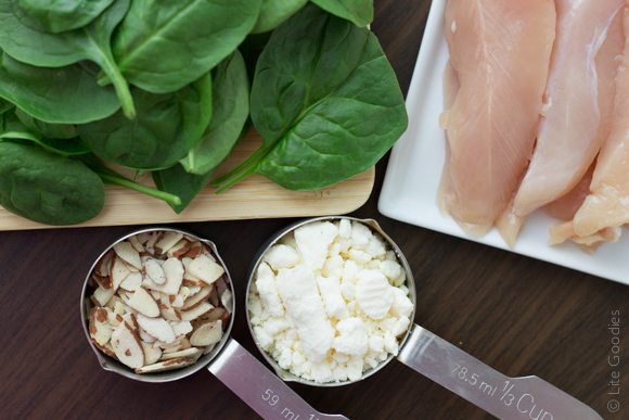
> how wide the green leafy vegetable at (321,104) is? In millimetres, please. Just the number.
58
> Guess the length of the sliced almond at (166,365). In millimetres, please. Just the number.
23
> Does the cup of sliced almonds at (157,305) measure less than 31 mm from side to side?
no
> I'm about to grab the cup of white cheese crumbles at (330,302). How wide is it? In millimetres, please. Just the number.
64
